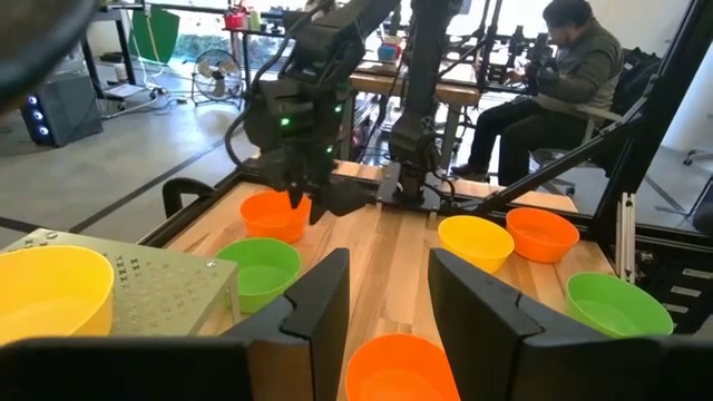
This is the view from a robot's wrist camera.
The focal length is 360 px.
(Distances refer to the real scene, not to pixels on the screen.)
Kindly provide the distance between the spot at column 316, row 150 and the spot at column 568, row 257. Answer in a sentence.
The spot at column 316, row 150 and the spot at column 568, row 257 are 488 mm apart.
For this photo, is the spot at column 568, row 257 or the spot at column 103, row 107 closer to the camera? Answer in a sentence.
Of the spot at column 568, row 257 and the spot at column 103, row 107, nearest the camera position is the spot at column 568, row 257.
Of the spot at column 316, row 150 and the spot at column 248, row 45, which one is farther from the camera? Answer in a sentence.
Between the spot at column 248, row 45 and the spot at column 316, row 150, the object deeper in the scene is the spot at column 248, row 45.
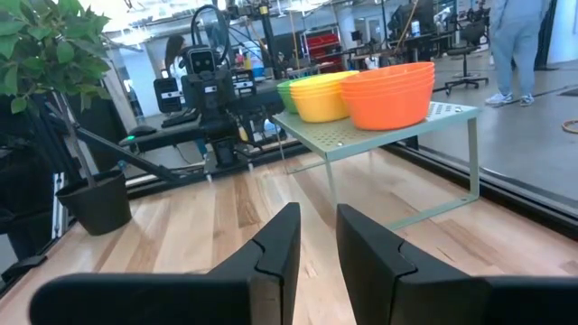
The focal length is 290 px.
Kindly provide the distance between the spot at column 310, row 258 and the spot at column 332, row 45. Answer in a sentence.
The spot at column 310, row 258 and the spot at column 332, row 45 are 3137 mm apart.
For this photo, is the spot at column 162, row 257 or the spot at column 252, row 258 closer to the camera? Answer in a sentence.
Of the spot at column 162, row 257 and the spot at column 252, row 258, nearest the camera position is the spot at column 252, row 258.
Of the spot at column 310, row 258 and the spot at column 379, row 53, which one is farther from the camera? Answer in a sentence.
Between the spot at column 379, row 53 and the spot at column 310, row 258, the object deeper in the scene is the spot at column 379, row 53.
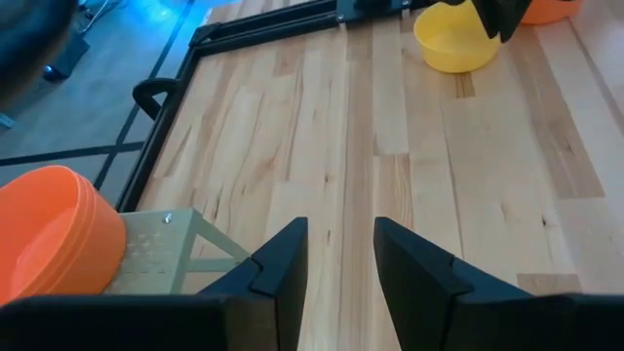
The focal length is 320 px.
Kindly provide the distance between the spot at column 124, row 19 and the spot at column 392, row 285. Answer in a sentence.
The spot at column 124, row 19 and the spot at column 392, row 285 are 4305 mm apart.
For this photo, is the spot at column 172, row 45 or the spot at column 392, row 285 closer to the camera? Answer in a sentence.
Of the spot at column 172, row 45 and the spot at column 392, row 285, nearest the camera position is the spot at column 392, row 285.
Of the spot at column 317, row 138 and the spot at column 56, row 162, which one is farther from the camera? Answer in a sentence.
Between the spot at column 56, row 162 and the spot at column 317, row 138, the object deeper in the scene is the spot at column 56, row 162.
